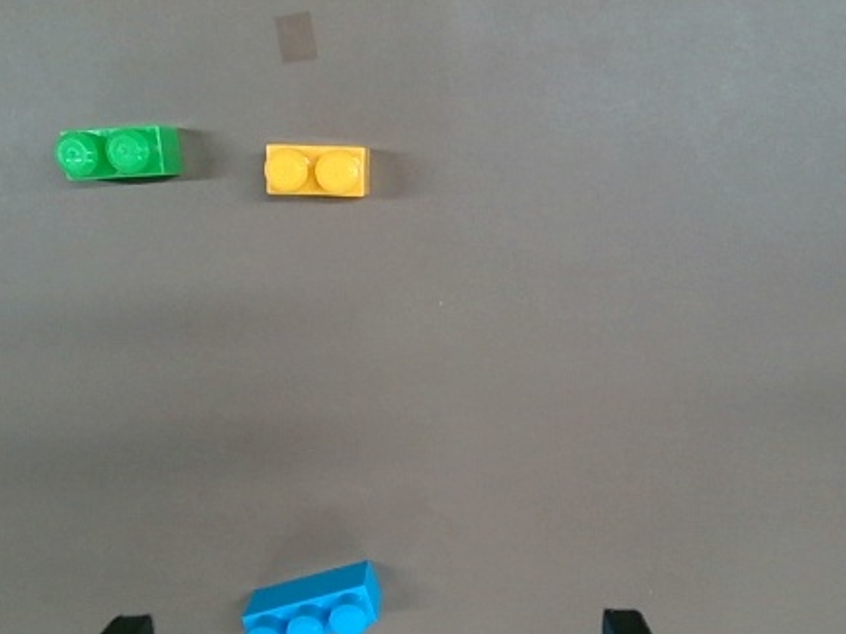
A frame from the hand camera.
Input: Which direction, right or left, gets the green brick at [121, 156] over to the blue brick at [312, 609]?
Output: Right
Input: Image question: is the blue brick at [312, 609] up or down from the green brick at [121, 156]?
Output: Down
